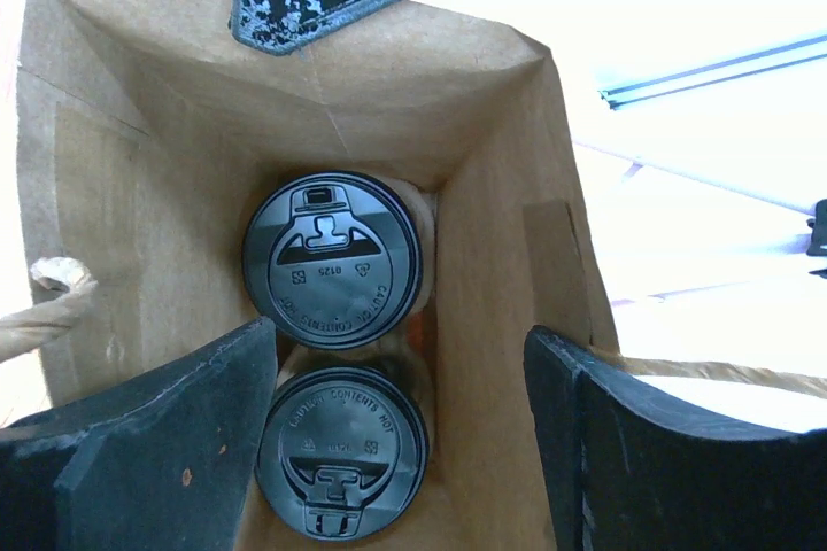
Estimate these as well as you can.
Depth estimate for the brown paper bag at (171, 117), please. Give it in centimetres. No need to be exact.
Answer: 15 centimetres
Is the brown paper bag on the gripper's line, within 3 centimetres? Write 1 for yes and 0 for no.
Answer: 0
